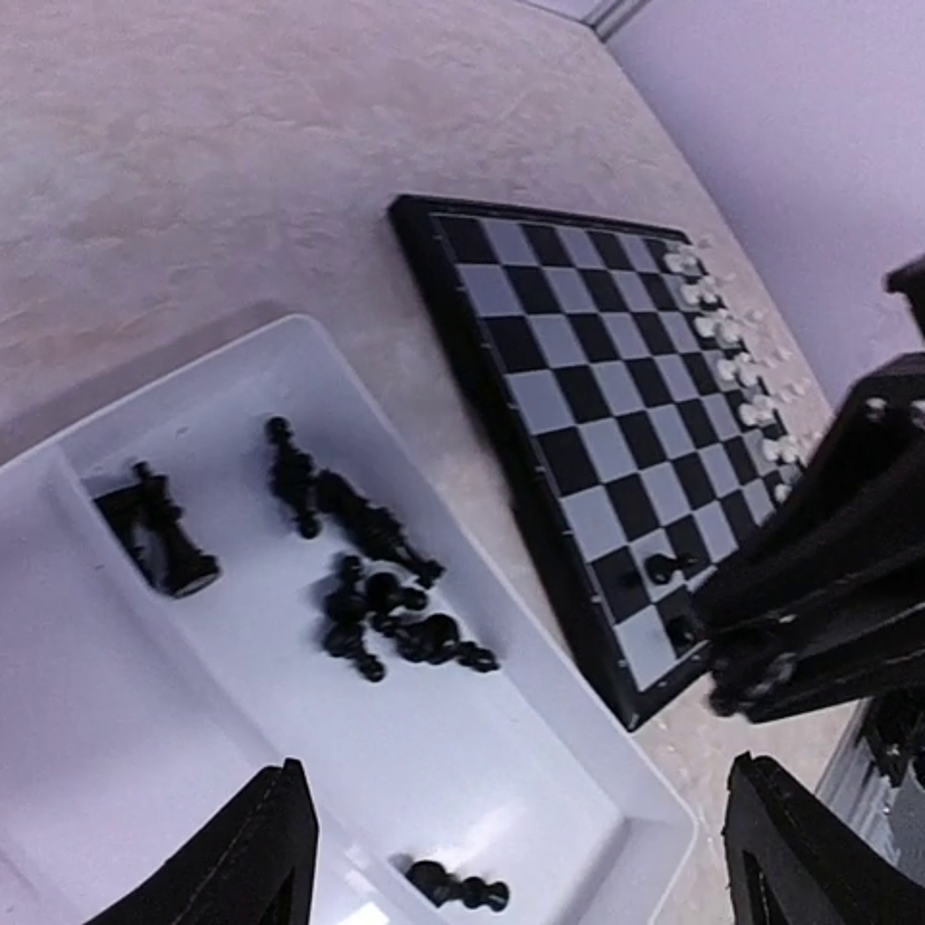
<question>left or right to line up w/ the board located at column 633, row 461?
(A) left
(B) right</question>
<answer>B</answer>
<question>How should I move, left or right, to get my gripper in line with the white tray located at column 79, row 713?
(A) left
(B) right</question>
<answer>A</answer>
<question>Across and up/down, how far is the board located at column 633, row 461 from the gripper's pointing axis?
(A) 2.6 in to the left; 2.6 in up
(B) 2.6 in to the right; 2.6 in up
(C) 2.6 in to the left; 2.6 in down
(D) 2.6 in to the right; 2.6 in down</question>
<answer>D</answer>
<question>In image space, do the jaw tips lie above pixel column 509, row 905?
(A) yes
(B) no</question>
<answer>A</answer>
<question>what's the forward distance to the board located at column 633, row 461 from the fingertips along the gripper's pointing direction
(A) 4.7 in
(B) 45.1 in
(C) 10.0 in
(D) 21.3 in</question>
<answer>C</answer>
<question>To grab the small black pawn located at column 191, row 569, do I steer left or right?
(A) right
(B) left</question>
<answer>B</answer>
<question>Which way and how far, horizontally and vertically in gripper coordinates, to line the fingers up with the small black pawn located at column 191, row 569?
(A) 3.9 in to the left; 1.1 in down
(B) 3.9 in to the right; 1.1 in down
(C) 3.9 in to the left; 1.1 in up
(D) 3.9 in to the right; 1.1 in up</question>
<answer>A</answer>
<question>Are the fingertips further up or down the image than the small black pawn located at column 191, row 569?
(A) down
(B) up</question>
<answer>A</answer>
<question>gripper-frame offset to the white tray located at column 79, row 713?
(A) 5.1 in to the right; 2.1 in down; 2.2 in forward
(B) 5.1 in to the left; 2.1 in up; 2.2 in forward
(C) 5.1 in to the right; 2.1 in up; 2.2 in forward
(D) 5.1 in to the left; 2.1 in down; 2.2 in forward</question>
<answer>D</answer>
